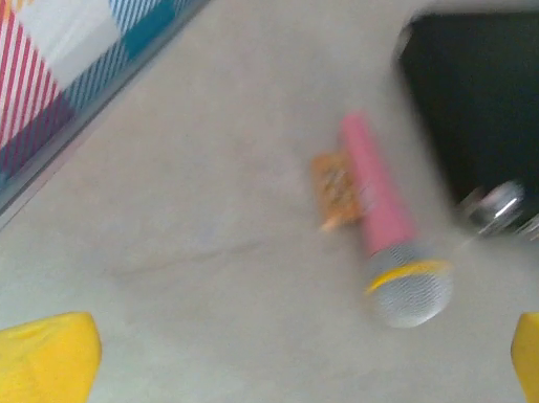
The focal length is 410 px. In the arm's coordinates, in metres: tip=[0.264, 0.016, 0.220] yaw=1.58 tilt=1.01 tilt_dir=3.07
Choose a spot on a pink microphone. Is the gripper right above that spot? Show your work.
Pink microphone: pixel (410, 284)
Going straight down, the gripper lands at: (267, 399)
Gap right in the picture ≈ 0.088 m
Gap up in the picture ≈ 0.065 m
Picture right, in the arm's axes = (cos(yaw), sin(yaw)) = (cos(1.58), sin(1.58)) = (-0.009, 1.000)
Picture up, in the arm's axes = (-sin(yaw), cos(yaw)) = (-1.000, -0.009)
Move = gap right × picture right + gap up × picture up = 0.088 × (-0.009, 1.000) + 0.065 × (-1.000, -0.009) = (-0.066, 0.087) m
New position = tip + move = (0.264, 0.016) + (-0.066, 0.087) = (0.198, 0.103) m
Distance to move = √((-0.066)² + 0.087²) = 0.109 m
Lined up (within 0.02 m)? 0.109 ≥ 0.02, so no
